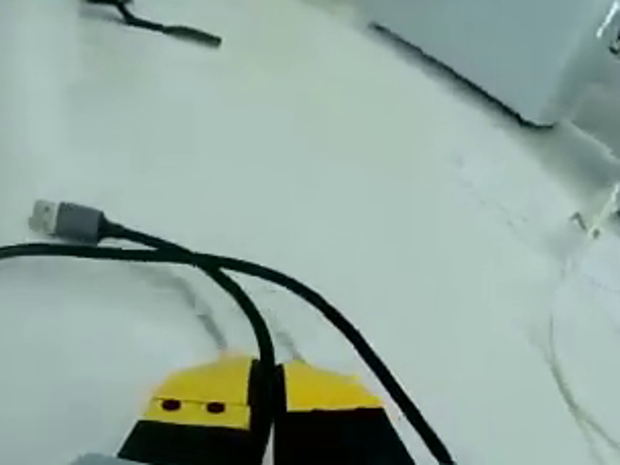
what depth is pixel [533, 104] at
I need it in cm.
It's 52.3 centimetres away.
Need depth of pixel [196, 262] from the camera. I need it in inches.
Approximately 6.7 inches.
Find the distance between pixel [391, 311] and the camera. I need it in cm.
Pixel [391, 311] sits about 20.3 centimetres away.
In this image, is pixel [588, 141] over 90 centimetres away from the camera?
no
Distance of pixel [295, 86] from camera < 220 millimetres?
no
